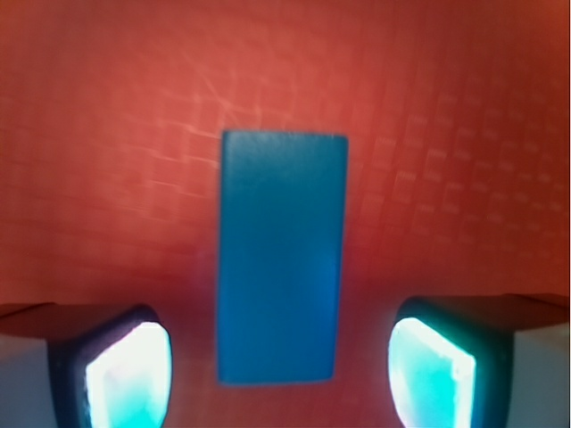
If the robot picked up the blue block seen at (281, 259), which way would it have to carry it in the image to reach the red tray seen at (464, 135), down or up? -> up
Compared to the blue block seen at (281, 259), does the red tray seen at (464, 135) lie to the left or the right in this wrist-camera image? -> right
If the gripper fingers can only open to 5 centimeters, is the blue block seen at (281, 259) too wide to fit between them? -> no
